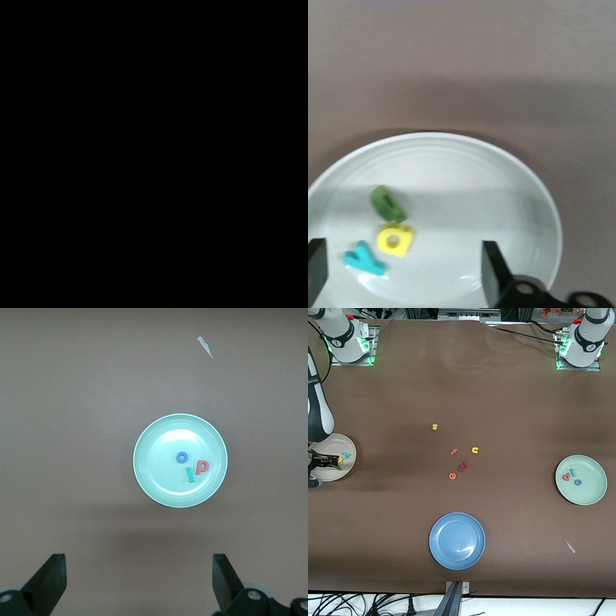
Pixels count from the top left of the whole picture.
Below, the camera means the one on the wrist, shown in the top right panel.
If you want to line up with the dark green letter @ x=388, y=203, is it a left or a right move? left
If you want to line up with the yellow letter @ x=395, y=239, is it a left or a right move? left
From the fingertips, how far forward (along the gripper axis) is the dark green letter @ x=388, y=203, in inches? 2.4 inches
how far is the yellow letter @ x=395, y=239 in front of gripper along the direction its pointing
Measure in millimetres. 72 millimetres
